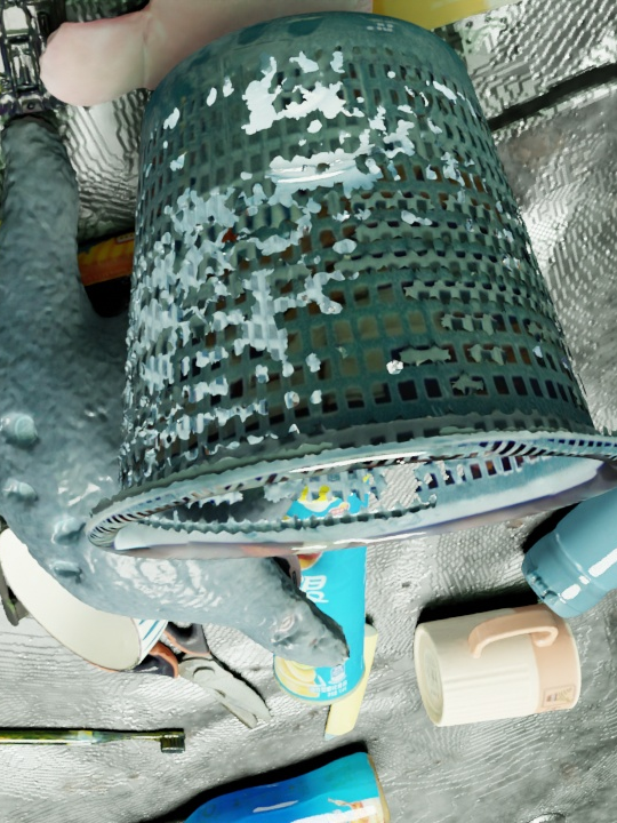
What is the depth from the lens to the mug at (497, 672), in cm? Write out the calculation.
Edge pixels: (416, 677), (578, 652)
True size across the view ≈ 12.4 cm
Apparent size = sqrt((578 - 416)^2 + (677 - 652)^2) = 164 px
Focal length ≈ 1050 px
Depth = focal length * true size / apparent size = 1050 * 12.4 / 164 = 79.4 cm
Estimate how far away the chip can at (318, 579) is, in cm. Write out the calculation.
Edge pixels: (325, 483), (317, 703)
True size across the view ≈ 14.9 cm
Apparent size = sqrt((325 - 317)^2 + (703 - 483)^2) = 220 px
Depth = focal length * true size / apparent size = 1050 * 14.9 / 220 = 71.1 cm
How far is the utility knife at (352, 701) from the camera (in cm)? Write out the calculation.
Edge pixels: (370, 624), (335, 737)
True size across the view ≈ 9.5 cm
Apparent size = sqrt((370 - 335)^2 + (737 - 624)^2) = 118 px
Depth = focal length * true size / apparent size = 1050 * 9.5 / 118 = 84.5 cm
